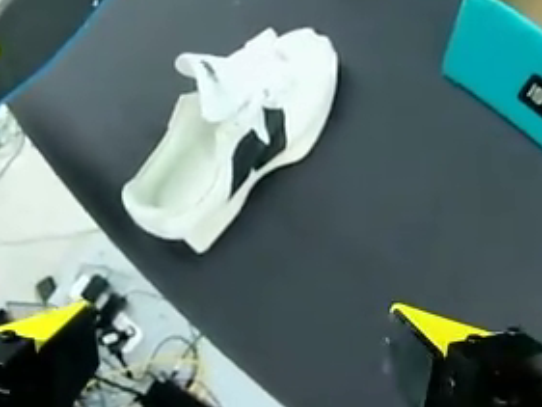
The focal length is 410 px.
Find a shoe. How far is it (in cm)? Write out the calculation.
Pixel: (255, 112)
Edge pixels: (188, 244), (275, 34)
Size in pixels = √((275 - 188)² + (244 - 34)²) = 227 px
Actual size ≈ 24.0 cm
Depth = focal length · actual size / size in pixels = 410 · 24.0 / 227 = 43.3 cm
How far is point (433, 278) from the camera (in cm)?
38.6
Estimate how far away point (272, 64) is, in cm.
40.8
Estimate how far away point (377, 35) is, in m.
0.49
